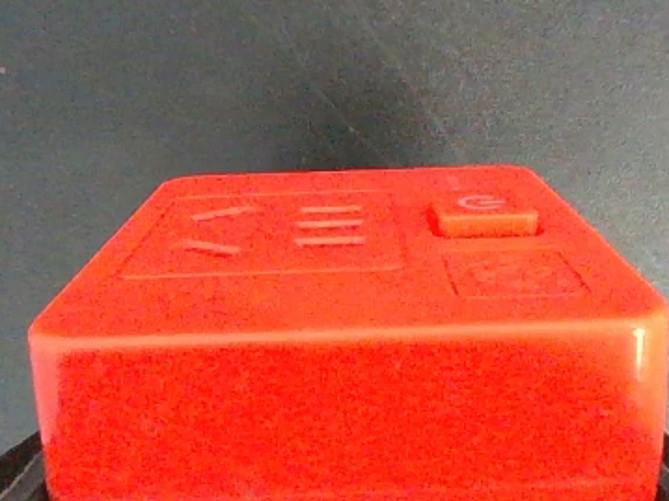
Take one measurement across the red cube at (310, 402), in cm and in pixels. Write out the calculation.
Real size: about 5.6 cm
Edge pixels: (36, 402), (666, 402)
Size in pixels = 666 - 36 = 630 px
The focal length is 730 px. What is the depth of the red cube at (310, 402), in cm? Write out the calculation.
Distance = focal length * real size / size in pixels = 730 * 5.6 / 630 = 6.5 cm
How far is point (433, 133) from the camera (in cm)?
14.4
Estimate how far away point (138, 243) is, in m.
0.084
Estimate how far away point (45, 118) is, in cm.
15.0
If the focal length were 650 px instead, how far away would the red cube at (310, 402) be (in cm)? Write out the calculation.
Distance = focal length * real size / size in pixels = 650 * 5.6 / 630 = 5.8 cm
